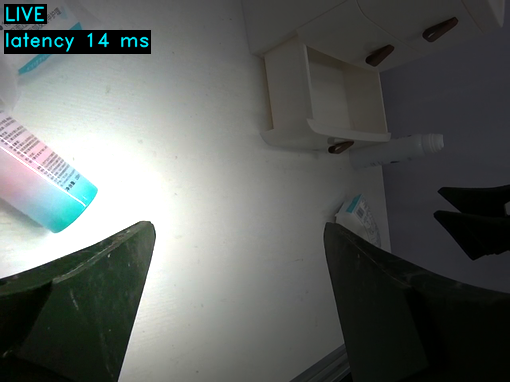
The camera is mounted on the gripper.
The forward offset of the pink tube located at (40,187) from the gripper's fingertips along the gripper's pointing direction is 1.9 inches.
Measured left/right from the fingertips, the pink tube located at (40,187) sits 5.2 inches to the left.
